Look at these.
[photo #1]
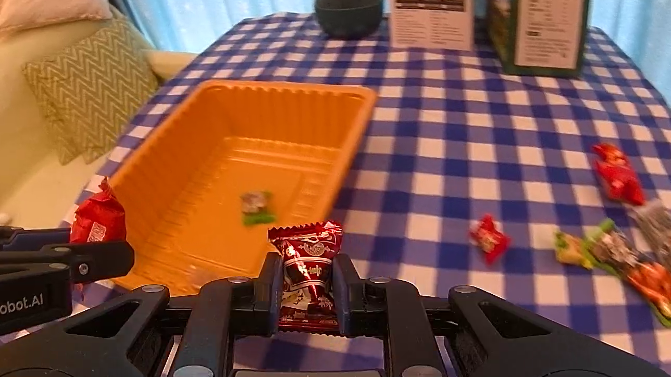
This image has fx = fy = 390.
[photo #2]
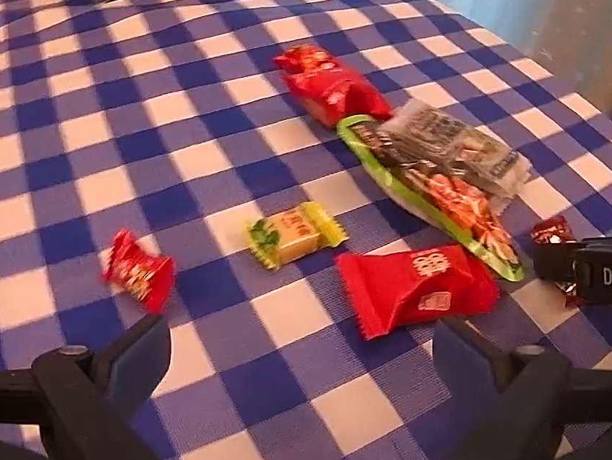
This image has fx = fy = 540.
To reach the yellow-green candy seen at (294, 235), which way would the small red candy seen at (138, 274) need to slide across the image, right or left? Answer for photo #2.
right

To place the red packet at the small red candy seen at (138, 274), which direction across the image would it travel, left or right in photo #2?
left

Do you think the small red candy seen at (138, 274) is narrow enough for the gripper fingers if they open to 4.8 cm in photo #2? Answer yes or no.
yes

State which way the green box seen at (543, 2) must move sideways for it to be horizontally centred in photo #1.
left

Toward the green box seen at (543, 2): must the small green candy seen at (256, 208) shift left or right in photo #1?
right

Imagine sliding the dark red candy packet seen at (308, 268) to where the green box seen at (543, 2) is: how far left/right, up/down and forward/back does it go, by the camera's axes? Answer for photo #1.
30.9 cm right, then 25.4 cm up, then 27.2 cm forward

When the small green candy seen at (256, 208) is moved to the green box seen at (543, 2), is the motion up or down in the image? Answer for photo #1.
up

